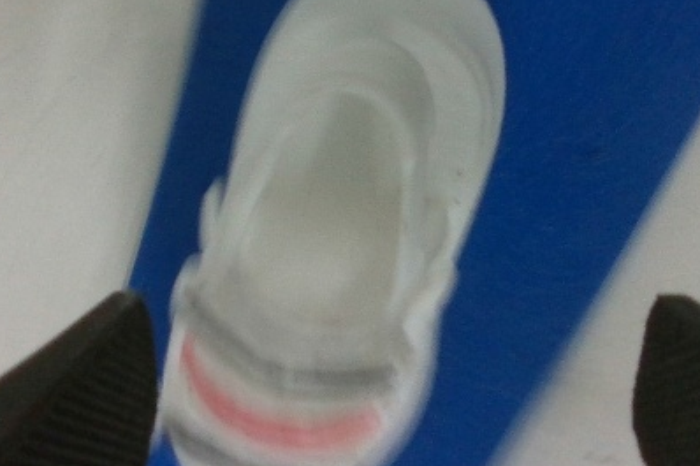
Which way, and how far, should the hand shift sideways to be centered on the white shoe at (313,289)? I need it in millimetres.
left: 13 mm

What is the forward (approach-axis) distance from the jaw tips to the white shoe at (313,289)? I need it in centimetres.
5.4 cm

